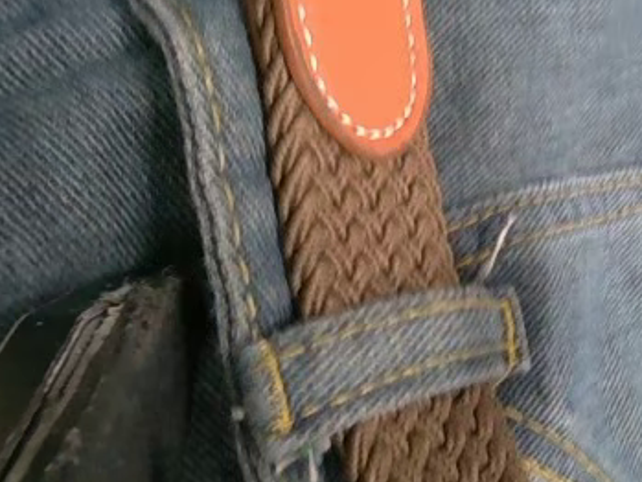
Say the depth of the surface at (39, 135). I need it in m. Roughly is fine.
0.09m
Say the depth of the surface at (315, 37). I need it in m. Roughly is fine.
0.09m
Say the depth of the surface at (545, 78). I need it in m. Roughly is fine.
0.12m
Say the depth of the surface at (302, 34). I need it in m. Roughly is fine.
0.09m
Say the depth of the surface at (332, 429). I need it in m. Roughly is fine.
0.08m
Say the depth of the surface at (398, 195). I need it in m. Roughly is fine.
0.10m
